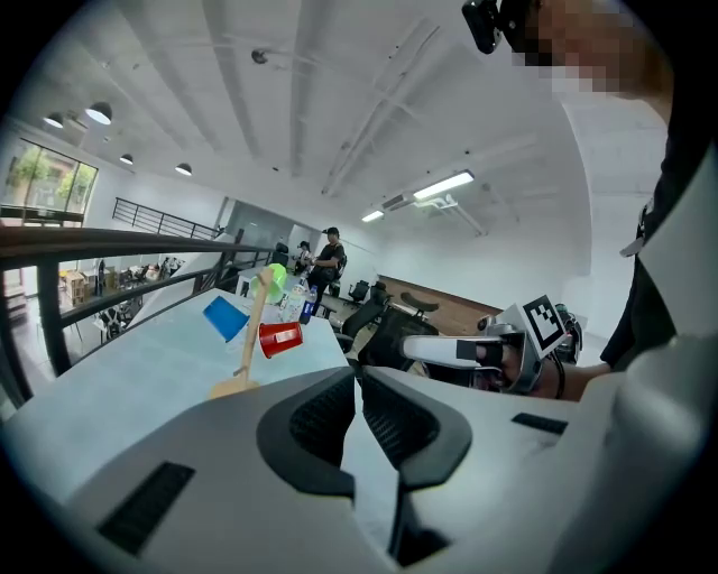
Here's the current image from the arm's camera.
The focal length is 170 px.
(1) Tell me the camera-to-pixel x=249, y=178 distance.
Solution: 4.47 metres
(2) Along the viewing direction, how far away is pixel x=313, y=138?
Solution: 3.09 metres
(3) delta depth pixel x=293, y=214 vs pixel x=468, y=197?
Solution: 2.45 metres
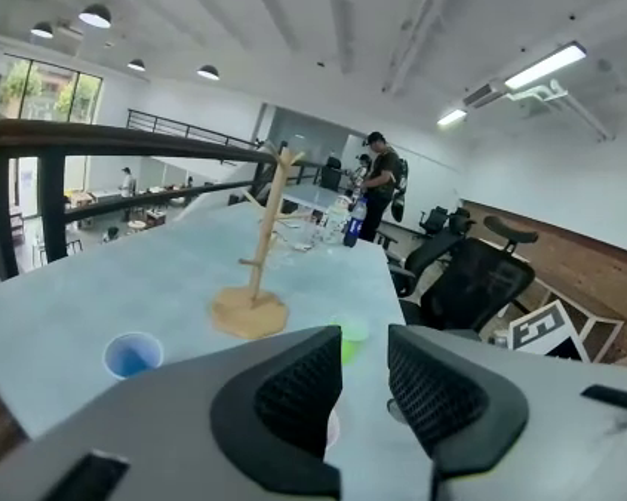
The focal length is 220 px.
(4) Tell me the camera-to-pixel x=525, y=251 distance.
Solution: 2.80 metres
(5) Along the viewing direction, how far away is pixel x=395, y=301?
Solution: 0.70 metres
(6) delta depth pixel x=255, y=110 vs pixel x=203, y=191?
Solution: 4.15 metres
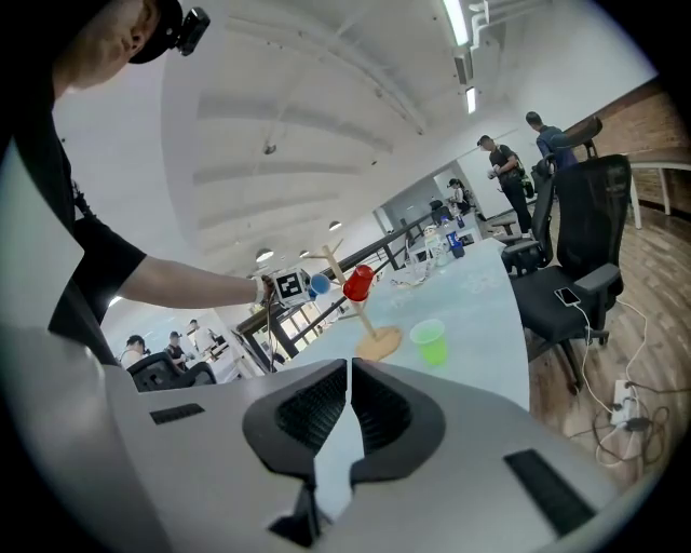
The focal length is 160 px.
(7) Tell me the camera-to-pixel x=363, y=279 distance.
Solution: 0.39 metres
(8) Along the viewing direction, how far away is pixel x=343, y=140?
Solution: 3.50 metres
